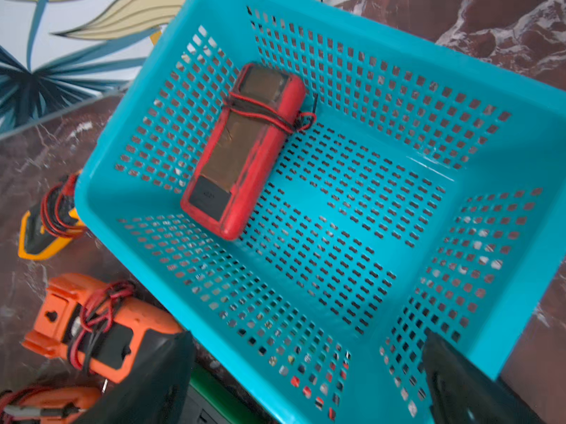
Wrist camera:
1. From the tips of the fingers, how far forward along the approach axis is the basket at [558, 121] in centimeters? Roughly is fine. Don't use digits.
Ten centimetres
2. In this wrist-cam shot, is the basket on the left or the right side of the fingers?
Right
3. Up or down from the gripper's aim in the wrist cam: how far to the basket in centimeters? Roughly is fine. Don't use digits.
Seven centimetres up
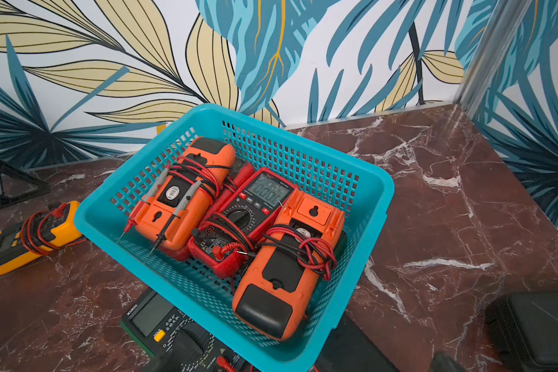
4. From the tips of the fingers, how far forward along the approach axis is the green multimeter at [177, 333] in centimeters? Roughly is fine. Don't use digits.
Seventeen centimetres
5. In this wrist-cam shot, is the teal basket at [380, 222] on the left or the right side of the fingers?
Right
